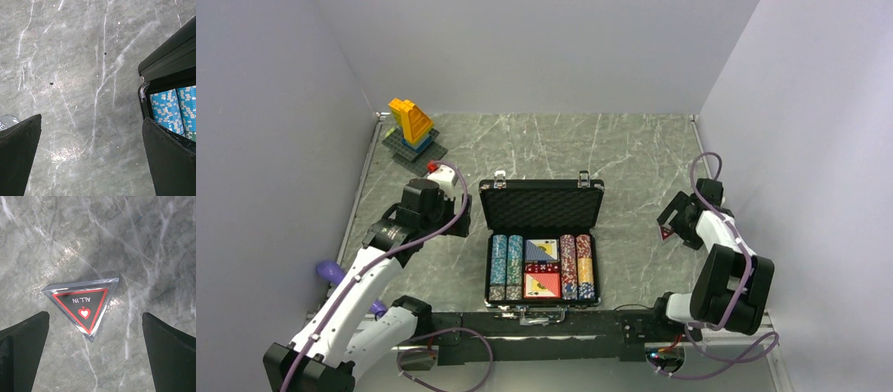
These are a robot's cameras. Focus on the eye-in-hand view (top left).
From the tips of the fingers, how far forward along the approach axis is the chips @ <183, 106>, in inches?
Around 3.1 in.
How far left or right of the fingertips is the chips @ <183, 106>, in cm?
13.3 cm right.
